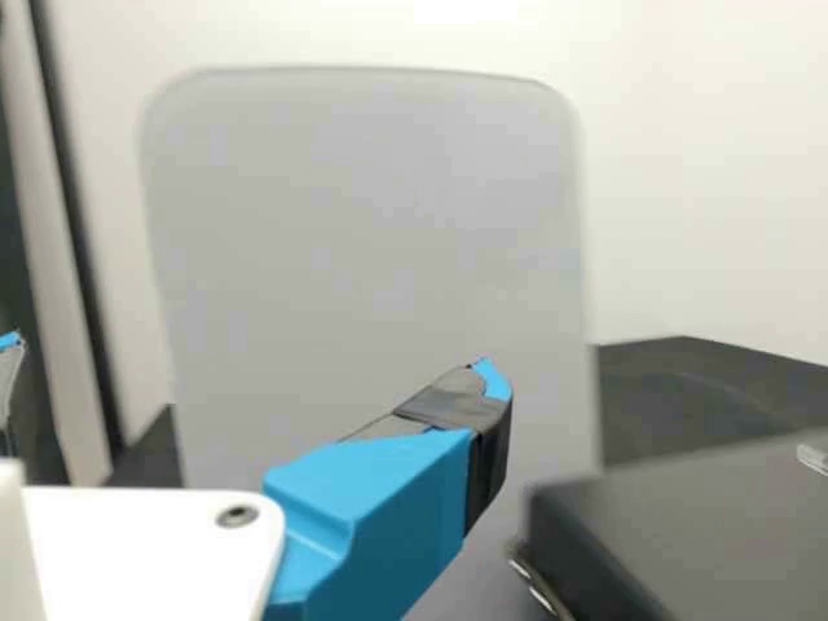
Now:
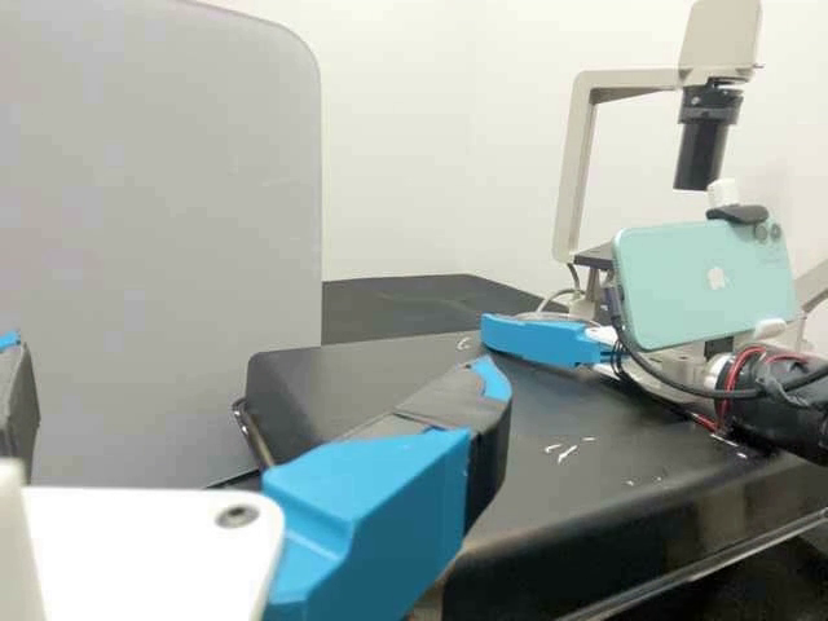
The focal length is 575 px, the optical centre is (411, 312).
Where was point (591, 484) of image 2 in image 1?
out of view
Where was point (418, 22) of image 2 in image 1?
[609, 71]
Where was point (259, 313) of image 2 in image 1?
[528, 424]
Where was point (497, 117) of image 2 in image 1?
[712, 155]
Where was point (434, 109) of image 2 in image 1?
[633, 158]
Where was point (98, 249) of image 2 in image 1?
[361, 364]
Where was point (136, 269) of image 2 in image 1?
[398, 384]
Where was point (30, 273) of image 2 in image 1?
[295, 399]
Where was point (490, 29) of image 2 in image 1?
[694, 63]
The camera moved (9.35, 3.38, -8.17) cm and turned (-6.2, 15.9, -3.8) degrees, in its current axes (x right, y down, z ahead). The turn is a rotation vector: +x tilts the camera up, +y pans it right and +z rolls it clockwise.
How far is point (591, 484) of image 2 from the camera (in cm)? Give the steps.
Match in image 1: out of view, so can't triangulate
Estimated depth: about 29.7 cm
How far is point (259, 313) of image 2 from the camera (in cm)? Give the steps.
Match in image 1: (528, 424)
Lens distortion: small
With the camera's turn undone = (528, 424) rotated by (6.2, -15.9, 3.8) degrees = (361, 361)
Shift in x = 361 - 259 = 102 px
Pixels from centre = 361 - 411 = -50 px
Depth = (focal length * move right - pixels from centre * move ahead) / shift = (575 * 9.35 - (-50) * (-8.17)) / 102 = (5376.25 - 408.5) / 102 = 4967.75 / 102 = 48.7 cm
